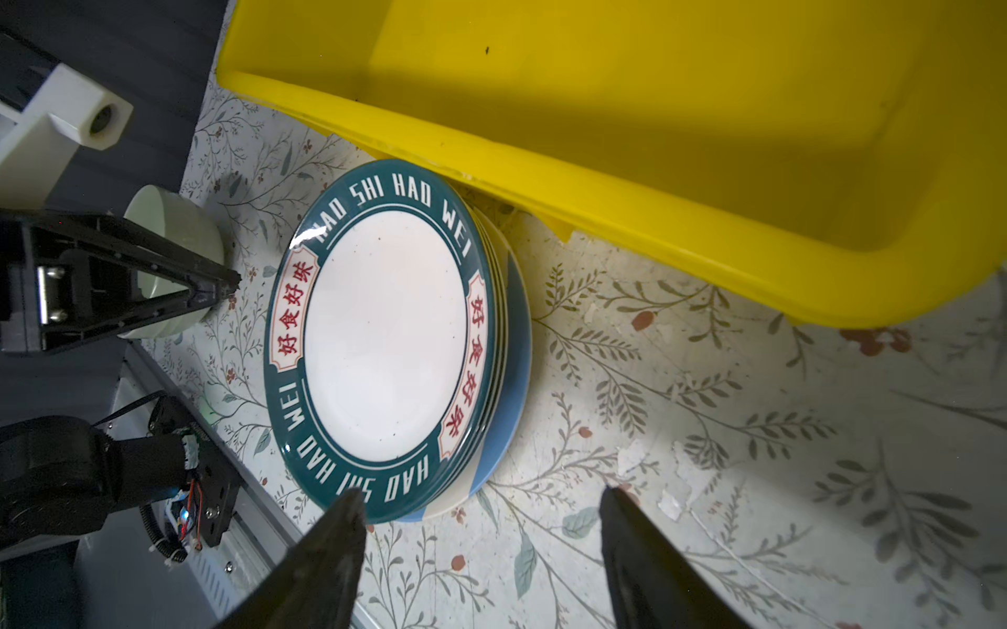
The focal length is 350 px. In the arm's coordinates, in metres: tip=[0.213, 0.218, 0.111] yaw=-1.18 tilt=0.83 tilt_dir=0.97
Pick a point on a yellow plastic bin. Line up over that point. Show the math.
Yellow plastic bin: pixel (778, 142)
Where the gripper would land: (585, 448)
Error right in the picture ≈ 0.092 m
Error up in the picture ≈ 0.124 m
Picture right, in the arm's axes = (cos(yaw), sin(yaw)) = (cos(-1.18), sin(-1.18)) = (0.381, -0.925)
Picture up, in the arm's axes = (-sin(yaw), cos(yaw)) = (0.925, 0.381)
Move = error right · picture right + error up · picture up = 0.092 · (0.381, -0.925) + 0.124 · (0.925, 0.381) = (0.150, -0.038) m
Goal = tip + move = (0.213, 0.218) + (0.150, -0.038) = (0.363, 0.180) m
Distance to move = √(0.150² + (-0.038)²) = 0.155 m
Lined up to begin with (within 0.02 m)? 0.155 ≥ 0.02, so no
